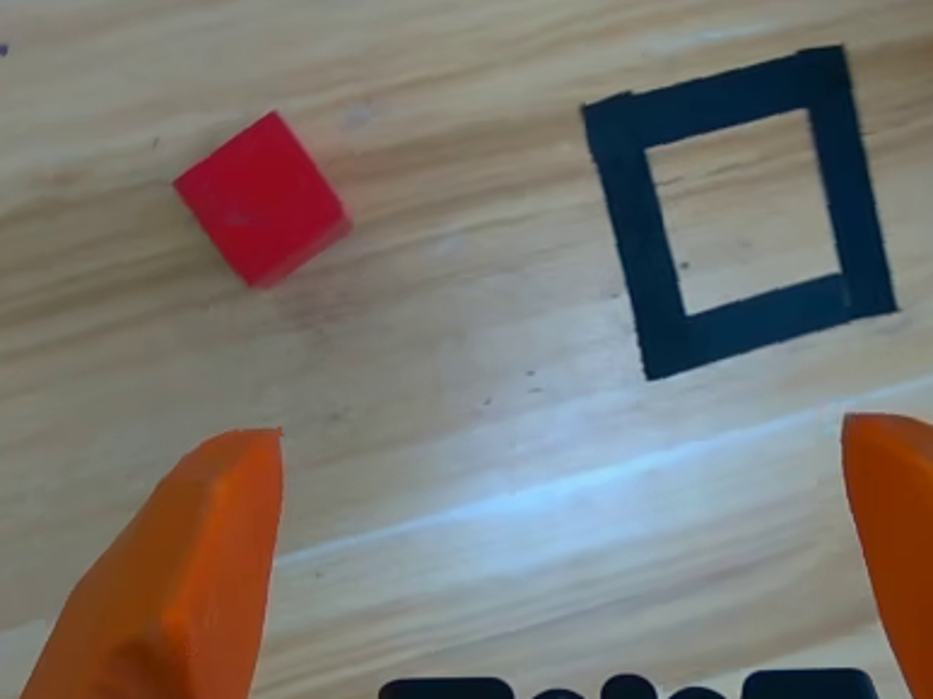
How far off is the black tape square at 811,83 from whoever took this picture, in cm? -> 35.0 cm.
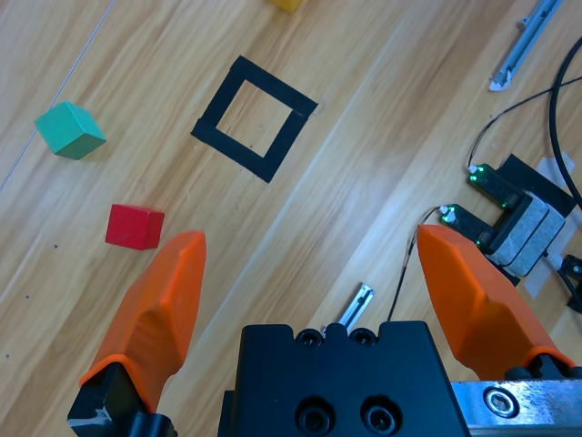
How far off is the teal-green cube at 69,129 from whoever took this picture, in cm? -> 35.7 cm.
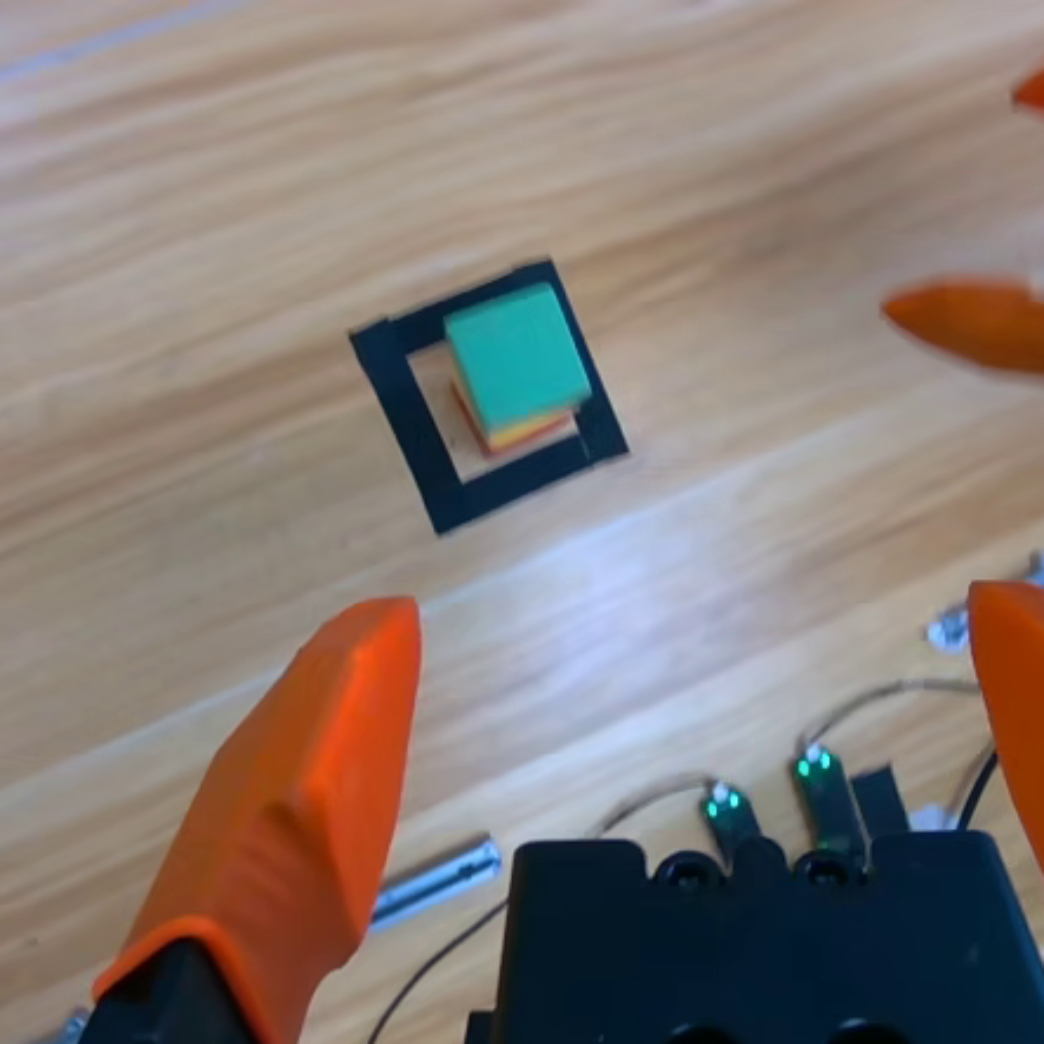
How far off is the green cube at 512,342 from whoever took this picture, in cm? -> 32.6 cm.
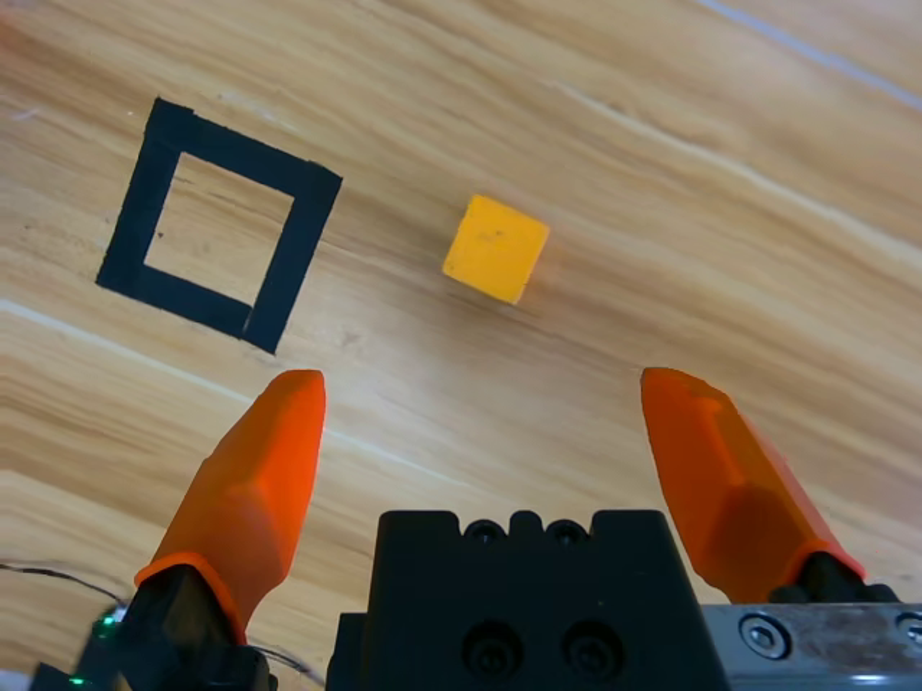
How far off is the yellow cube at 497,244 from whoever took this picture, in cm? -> 26.4 cm.
